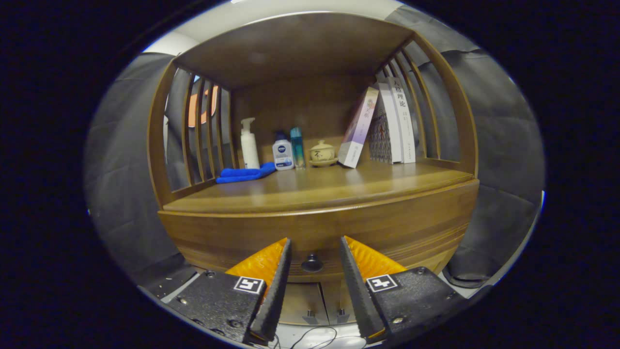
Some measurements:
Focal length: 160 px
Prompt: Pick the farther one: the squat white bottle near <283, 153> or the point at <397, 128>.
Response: The squat white bottle near <283, 153>.

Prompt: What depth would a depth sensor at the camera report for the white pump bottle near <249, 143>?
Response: Approx. 0.424 metres.

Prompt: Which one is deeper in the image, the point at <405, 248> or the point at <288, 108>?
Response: The point at <288, 108>.

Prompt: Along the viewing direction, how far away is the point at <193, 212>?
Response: Approx. 0.158 metres.

